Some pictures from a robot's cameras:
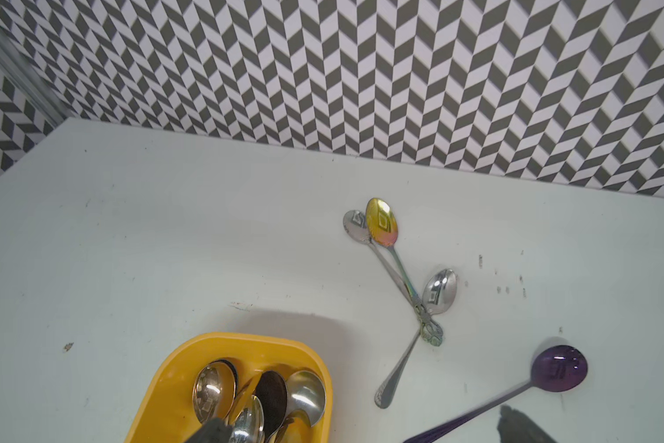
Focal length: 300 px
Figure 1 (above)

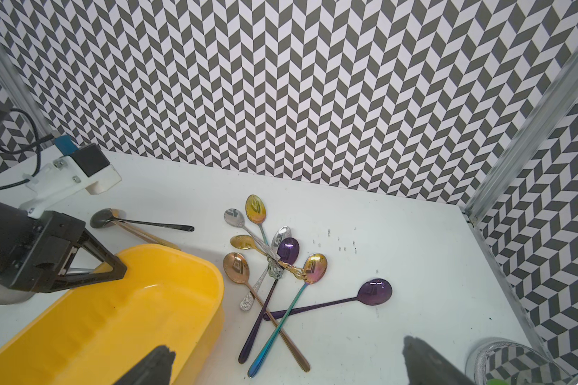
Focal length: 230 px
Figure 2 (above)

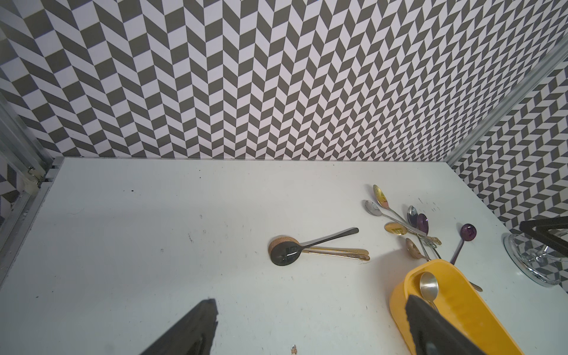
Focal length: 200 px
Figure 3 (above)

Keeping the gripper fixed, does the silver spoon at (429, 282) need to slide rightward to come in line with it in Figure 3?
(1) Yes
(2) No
2
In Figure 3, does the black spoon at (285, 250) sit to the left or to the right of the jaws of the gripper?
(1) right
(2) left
2
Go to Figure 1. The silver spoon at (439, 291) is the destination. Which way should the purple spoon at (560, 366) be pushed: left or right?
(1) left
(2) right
1
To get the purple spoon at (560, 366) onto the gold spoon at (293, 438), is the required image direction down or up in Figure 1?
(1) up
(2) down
2
